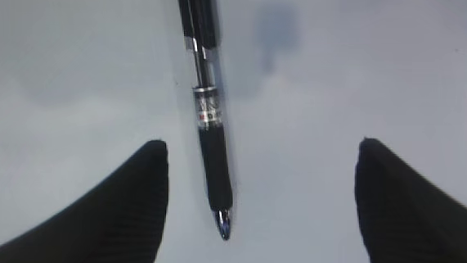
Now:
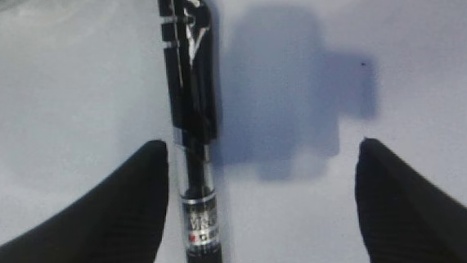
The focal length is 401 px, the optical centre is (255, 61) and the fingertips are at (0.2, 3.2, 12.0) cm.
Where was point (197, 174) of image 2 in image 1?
[203, 68]
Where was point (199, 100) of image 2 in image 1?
[202, 18]
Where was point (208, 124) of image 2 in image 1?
[210, 35]
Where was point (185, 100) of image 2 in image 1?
[192, 16]
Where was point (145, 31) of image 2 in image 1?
out of view
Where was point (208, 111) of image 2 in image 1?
[209, 26]
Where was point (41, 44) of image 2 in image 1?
out of view
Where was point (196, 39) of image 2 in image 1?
out of view
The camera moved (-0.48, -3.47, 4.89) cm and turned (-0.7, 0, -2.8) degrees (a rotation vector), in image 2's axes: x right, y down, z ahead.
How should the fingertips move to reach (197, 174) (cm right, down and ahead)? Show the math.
Match in image 1: (203, 68)
Lens distortion: small
With the camera's turn undone = (203, 68) rotated by (0.7, 0, 2.8) degrees = (203, 61)
Disparity in y = 61 - 174 = -113 px
Pixels from centre = 61 - 61 = 0 px
Depth = (focal length × move down - pixels from centre × move ahead) / disparity = (401 × (-3.47) - 0 × 4.89) / (-113) = (-1391.47 - 0) / (-113) = -1391.47 / (-113) = 12.3 cm
Right of the camera = (x - centre x) × depth / focal length = (197 - 255) × 12.3 / 401 = -1.8 cm
Down from the camera = (y - centre y) × depth / focal length = (174 - 61) × 12.3 / 401 = 3.5 cm
From the fingertips = (right, down, depth) - fingertips = (-1.8, 3.5, 12.3) - (0.2, 3.2, 12.0) = (-2.0, 0.3, 0.3) cm
Between the fingers? yes
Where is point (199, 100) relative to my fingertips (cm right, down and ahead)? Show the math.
Match in image 1: (202, 18)
Lens distortion: small
With the camera's turn undone = (202, 18) rotated by (0.7, 0, 2.8) degrees = (204, 10)
Disparity in y = 10 - 100 = -90 px
Pixels from centre = 10 - 61 = -51 px
Depth = (focal length × move down - pixels from centre × move ahead) / disparity = (401 × (-3.47) - (-51) × 4.89) / (-90) = (-1391.47 - (-249.39)) / (-90) = -1142.08 / (-90) = 12.7 cm
Right of the camera = (x - centre x) × depth / focal length = (199 - 255) × 12.7 / 401 = -1.8 cm
Down from the camera = (y - centre y) × depth / focal length = (100 - 61) × 12.7 / 401 = 1.2 cm
From the fingertips = (right, down, depth) - fingertips = (-1.8, 1.2, 12.7) - (0.2, 3.2, 12.0) = (-2.0, -2.0, 0.7) cm
Between the fingers? maybe
